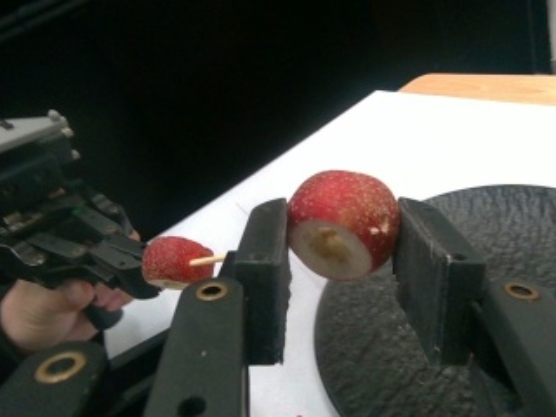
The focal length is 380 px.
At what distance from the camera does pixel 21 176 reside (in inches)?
8.87

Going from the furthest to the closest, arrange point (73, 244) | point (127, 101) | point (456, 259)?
point (127, 101)
point (73, 244)
point (456, 259)

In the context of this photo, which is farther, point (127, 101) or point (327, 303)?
point (127, 101)

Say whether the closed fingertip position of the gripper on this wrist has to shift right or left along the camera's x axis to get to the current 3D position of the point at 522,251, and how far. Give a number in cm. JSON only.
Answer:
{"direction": "right", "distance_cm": 14.2}

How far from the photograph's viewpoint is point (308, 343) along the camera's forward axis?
0.911ft

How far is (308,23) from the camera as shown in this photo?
0.987 metres

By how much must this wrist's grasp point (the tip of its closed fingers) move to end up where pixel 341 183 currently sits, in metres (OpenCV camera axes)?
(-0.003, -0.012, -0.022)

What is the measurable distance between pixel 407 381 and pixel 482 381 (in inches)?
6.30

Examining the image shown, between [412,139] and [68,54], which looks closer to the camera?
[412,139]

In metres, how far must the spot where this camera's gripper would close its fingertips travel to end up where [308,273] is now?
0.234

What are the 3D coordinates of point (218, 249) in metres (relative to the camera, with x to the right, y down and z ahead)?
(-0.068, 0.047, 0.446)

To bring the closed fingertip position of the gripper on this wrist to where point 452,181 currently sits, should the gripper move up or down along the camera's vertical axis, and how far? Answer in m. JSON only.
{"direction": "up", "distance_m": 0.032}

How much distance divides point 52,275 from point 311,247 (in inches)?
7.20

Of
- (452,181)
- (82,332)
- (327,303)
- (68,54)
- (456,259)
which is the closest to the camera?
(456,259)

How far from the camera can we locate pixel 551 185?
0.923 ft

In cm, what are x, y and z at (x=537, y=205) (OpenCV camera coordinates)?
(18.0, -0.2, 24.6)

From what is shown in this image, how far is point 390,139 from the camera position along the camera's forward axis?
1.506 ft

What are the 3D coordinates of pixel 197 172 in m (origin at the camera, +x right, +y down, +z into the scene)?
(-0.195, -0.088, 0.949)

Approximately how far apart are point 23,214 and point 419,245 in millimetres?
240

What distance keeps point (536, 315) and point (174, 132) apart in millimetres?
913

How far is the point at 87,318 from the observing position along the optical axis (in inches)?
11.66

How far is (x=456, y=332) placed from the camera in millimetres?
70

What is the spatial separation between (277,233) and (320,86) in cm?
104.0

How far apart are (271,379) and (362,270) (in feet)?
0.687

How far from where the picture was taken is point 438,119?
17.49 inches

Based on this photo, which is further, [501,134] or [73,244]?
[501,134]

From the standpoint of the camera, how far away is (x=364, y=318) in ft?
0.829
